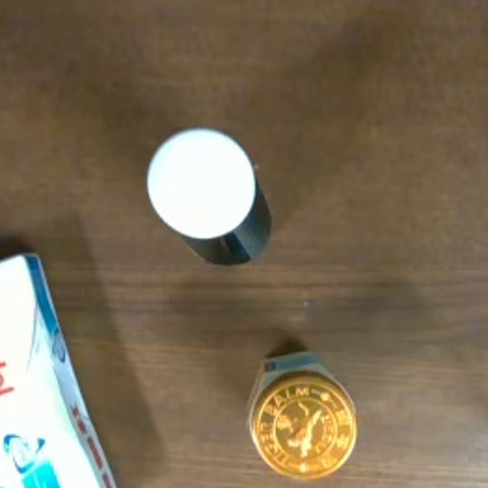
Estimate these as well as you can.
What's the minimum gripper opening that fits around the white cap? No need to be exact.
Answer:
about 30 mm
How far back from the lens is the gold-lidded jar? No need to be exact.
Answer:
about 225 mm
